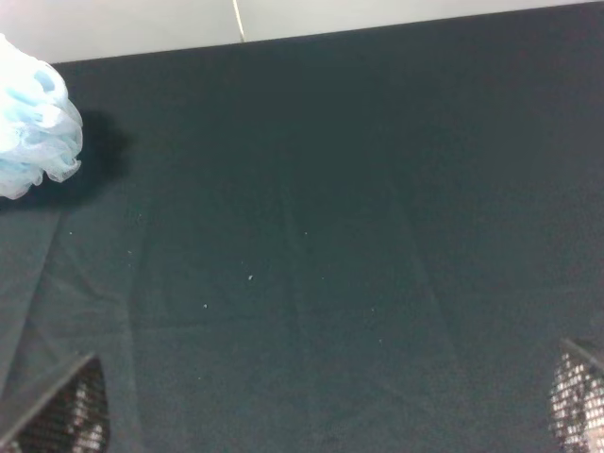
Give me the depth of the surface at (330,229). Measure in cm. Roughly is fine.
47

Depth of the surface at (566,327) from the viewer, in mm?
395

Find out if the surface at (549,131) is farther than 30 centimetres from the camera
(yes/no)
Yes

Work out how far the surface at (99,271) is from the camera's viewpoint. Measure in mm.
464

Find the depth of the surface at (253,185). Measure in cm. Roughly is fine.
51

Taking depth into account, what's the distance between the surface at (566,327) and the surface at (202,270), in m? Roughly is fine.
0.27

